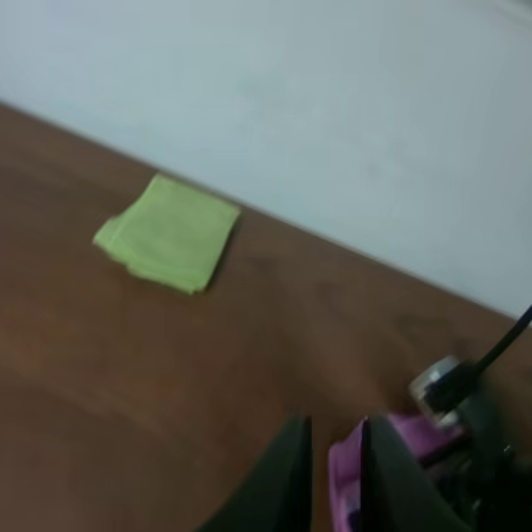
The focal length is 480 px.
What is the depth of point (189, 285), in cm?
54.2
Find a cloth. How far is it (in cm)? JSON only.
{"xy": [163, 238], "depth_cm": 55.4}
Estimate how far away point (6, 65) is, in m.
0.633
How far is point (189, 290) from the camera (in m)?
0.545
